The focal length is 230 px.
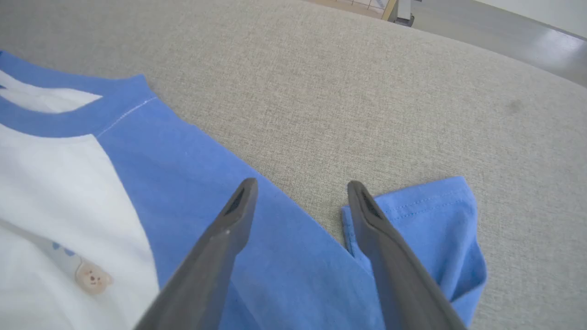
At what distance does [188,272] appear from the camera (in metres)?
0.061

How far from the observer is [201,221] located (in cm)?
13.8

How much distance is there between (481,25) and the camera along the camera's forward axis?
76.6cm

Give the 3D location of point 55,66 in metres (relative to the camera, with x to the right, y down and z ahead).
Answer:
(-0.202, -0.083, 0.181)

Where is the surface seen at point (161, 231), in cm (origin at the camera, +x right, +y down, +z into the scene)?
(-8.0, 4.1, 13.7)

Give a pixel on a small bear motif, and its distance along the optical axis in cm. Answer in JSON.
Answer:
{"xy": [93, 278], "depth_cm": 12.5}

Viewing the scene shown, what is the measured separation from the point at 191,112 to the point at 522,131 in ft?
0.934

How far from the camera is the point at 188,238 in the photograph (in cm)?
13.4

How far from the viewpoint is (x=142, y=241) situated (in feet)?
0.442

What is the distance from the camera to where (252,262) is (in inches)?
5.20

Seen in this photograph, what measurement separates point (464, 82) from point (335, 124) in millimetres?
143

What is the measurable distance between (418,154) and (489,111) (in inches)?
3.74

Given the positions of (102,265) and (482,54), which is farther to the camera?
(482,54)

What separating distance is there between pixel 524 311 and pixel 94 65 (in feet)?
1.225

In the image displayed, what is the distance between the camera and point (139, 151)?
15.1cm

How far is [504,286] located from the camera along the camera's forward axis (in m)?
0.147

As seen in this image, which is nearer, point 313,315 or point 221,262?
point 221,262
